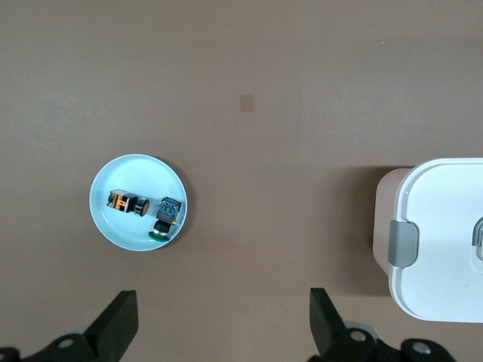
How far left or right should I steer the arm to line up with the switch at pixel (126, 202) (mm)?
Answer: Left 203 mm
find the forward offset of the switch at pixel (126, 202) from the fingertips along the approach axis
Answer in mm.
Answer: ~365 mm
